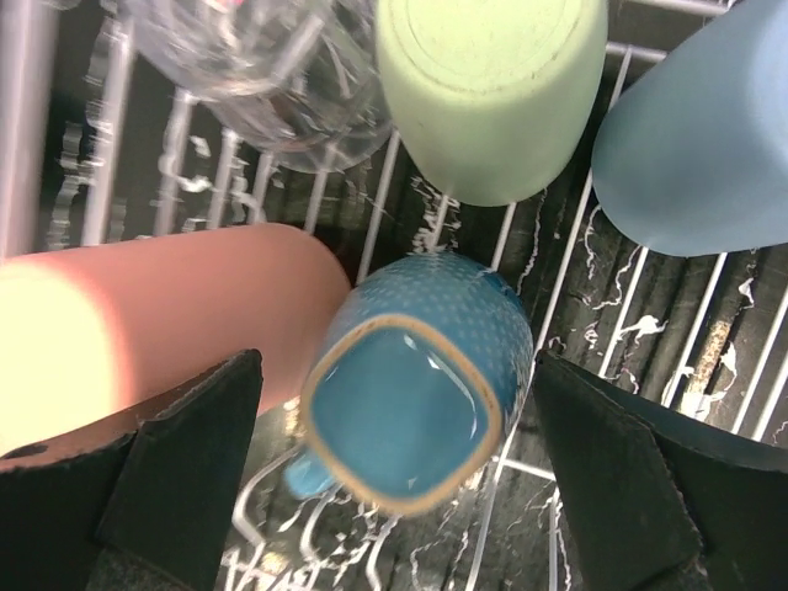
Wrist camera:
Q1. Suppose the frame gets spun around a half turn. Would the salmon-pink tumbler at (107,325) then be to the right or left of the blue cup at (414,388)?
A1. Right.

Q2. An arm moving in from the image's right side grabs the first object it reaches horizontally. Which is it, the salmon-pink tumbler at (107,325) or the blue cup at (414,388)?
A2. The blue cup.

